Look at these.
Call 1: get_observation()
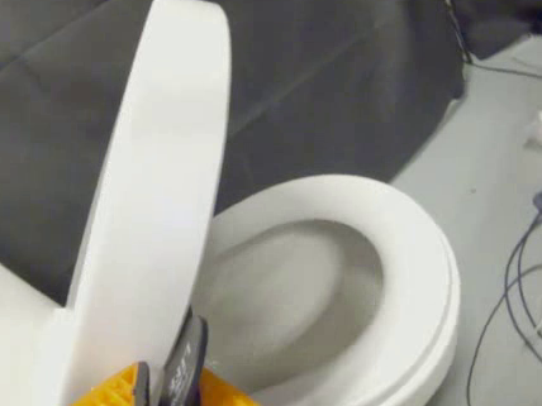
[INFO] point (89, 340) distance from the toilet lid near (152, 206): 5.5 cm.
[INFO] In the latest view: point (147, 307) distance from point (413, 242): 26.2 cm.
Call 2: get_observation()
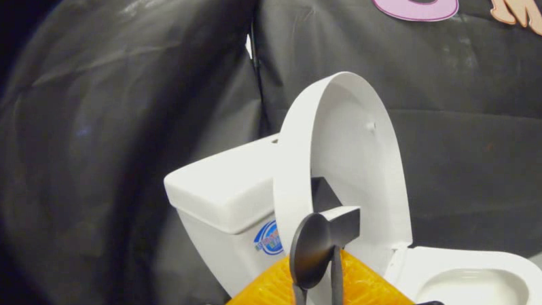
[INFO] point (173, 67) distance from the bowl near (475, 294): 77.5 cm.
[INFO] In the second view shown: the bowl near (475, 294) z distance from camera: 20.1 cm.
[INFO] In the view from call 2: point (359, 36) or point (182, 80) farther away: Point (359, 36).
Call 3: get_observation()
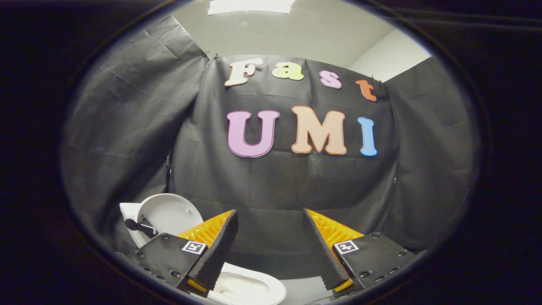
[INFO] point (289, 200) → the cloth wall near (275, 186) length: 11.3 cm.
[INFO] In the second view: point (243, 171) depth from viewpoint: 19.3 cm.
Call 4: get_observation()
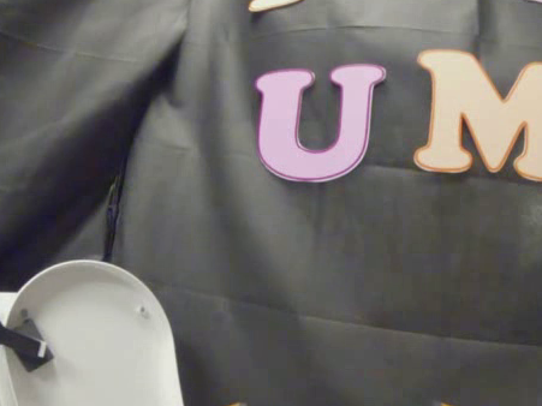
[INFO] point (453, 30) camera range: 74.3 cm.
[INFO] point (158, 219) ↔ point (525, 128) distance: 84.4 cm.
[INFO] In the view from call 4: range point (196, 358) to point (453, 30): 103.9 cm.
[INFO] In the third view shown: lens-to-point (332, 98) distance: 79.3 cm.
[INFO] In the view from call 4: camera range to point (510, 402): 56.7 cm.
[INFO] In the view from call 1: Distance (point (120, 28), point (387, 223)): 54.0 cm.
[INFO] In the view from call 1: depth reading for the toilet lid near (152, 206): 11.7 cm.
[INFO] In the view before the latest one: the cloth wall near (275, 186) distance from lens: 70.0 cm.
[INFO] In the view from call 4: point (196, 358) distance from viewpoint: 83.7 cm.
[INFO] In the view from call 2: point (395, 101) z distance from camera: 51.2 cm.
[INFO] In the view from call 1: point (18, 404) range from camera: 31.8 cm.
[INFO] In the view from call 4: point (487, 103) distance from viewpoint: 68.6 cm.
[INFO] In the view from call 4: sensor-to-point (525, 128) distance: 65.0 cm.
